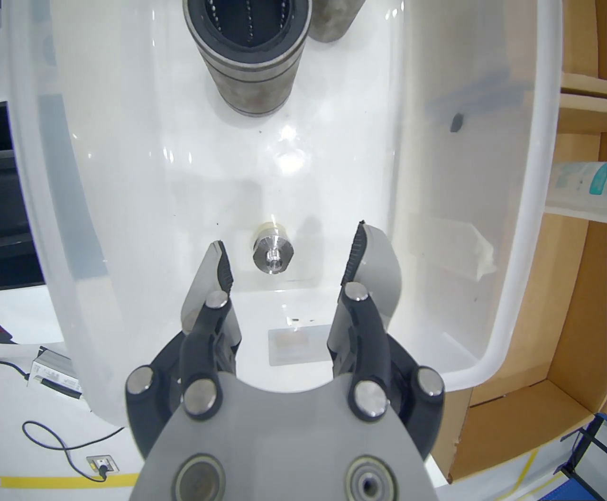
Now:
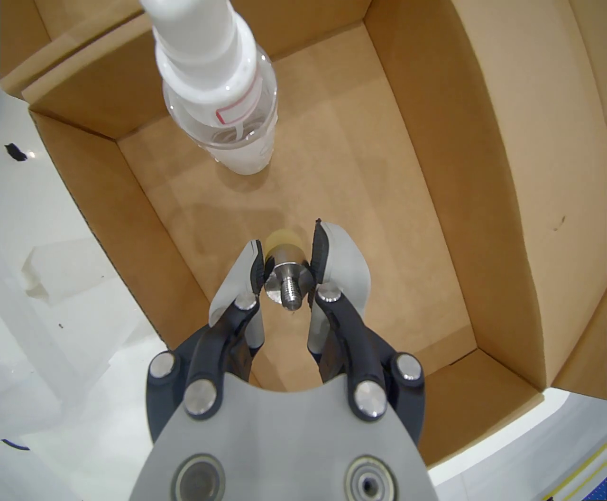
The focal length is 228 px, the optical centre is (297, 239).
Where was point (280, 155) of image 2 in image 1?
hidden
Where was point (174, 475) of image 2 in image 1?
on the gripper
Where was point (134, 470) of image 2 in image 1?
hidden
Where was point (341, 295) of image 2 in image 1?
on the gripper
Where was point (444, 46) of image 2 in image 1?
out of view
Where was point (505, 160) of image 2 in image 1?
out of view
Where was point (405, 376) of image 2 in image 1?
on the gripper
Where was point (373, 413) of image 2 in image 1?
on the gripper
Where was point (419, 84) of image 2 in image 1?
out of view
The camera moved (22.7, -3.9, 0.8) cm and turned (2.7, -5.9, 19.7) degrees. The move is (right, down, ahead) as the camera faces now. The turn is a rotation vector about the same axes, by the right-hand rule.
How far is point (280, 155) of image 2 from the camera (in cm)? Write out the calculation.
In image 1: hidden, so can't triangulate
Estimated depth ≈ 17.0 cm
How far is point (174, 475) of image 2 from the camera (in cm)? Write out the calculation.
In image 1: it moves with the camera, so can't triangulate
Estimated depth ≈ 4.3 cm
